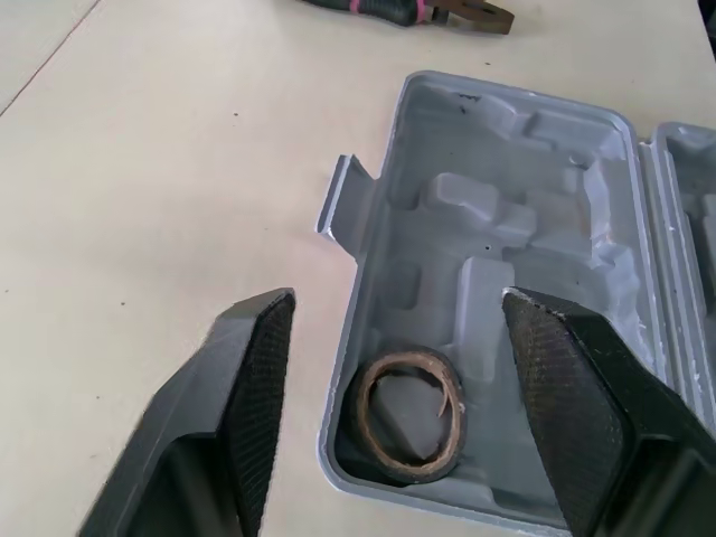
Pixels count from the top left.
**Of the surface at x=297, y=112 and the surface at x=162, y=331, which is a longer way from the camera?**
the surface at x=297, y=112

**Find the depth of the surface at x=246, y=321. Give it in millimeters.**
77 mm

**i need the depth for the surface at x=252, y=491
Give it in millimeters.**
69 mm

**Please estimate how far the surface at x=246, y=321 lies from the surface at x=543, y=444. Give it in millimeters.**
59 mm

